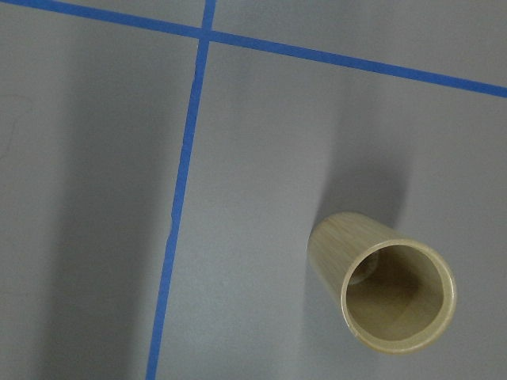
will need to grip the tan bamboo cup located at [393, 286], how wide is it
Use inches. 2.9
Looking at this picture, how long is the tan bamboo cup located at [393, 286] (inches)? 5.4
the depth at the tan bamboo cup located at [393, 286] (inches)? 13.1
